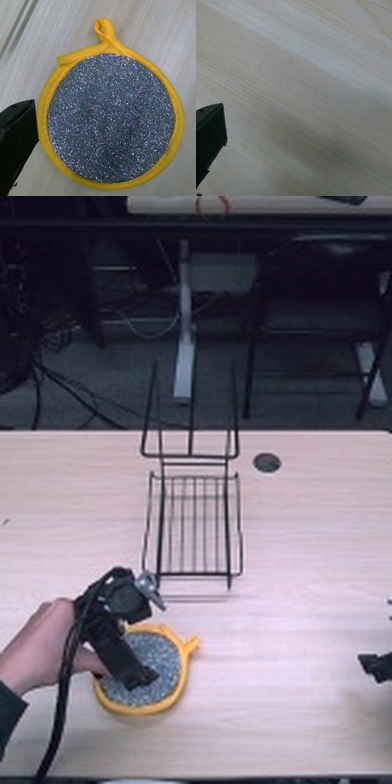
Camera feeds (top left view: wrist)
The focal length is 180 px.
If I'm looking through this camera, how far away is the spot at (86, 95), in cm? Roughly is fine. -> 14 centimeters.
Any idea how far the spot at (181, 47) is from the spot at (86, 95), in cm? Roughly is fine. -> 11 centimeters.
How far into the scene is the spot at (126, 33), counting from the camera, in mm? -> 170 millimeters.
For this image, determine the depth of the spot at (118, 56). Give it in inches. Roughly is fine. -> 6 inches.
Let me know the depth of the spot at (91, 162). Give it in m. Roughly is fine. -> 0.15 meters.
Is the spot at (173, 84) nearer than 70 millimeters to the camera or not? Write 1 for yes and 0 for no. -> 0
